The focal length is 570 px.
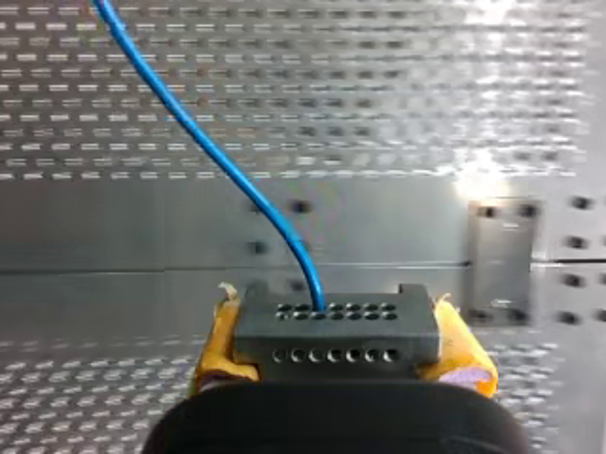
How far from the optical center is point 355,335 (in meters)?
0.109

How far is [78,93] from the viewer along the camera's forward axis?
40.4 centimetres

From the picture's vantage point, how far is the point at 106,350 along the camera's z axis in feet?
1.413

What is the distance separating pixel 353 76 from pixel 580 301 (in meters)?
0.244

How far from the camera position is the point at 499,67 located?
0.407 m

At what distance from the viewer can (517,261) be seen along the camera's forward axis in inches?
16.72

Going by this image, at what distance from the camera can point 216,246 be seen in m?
0.422

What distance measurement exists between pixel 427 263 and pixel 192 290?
0.177 metres

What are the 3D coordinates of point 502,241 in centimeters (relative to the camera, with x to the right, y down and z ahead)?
(15.0, 1.1, 42.2)

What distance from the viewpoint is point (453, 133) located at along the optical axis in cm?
41.3

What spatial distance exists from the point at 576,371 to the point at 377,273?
0.591 feet

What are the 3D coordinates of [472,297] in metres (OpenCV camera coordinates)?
(0.130, 0.054, 0.431)

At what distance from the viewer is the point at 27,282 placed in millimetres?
422

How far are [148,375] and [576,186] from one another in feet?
1.155

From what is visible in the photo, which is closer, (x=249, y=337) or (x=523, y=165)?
(x=249, y=337)

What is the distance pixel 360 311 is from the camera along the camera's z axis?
0.382ft

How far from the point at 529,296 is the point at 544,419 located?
106 millimetres

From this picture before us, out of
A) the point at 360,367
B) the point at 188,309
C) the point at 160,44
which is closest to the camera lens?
the point at 360,367

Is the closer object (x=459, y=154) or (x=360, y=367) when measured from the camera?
(x=360, y=367)

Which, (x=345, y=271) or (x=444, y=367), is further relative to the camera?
(x=345, y=271)

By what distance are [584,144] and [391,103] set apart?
0.147 meters

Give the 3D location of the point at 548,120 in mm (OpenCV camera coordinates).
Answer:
(179, -78, 413)

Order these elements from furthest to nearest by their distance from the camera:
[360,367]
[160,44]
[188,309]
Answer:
[188,309] > [160,44] > [360,367]
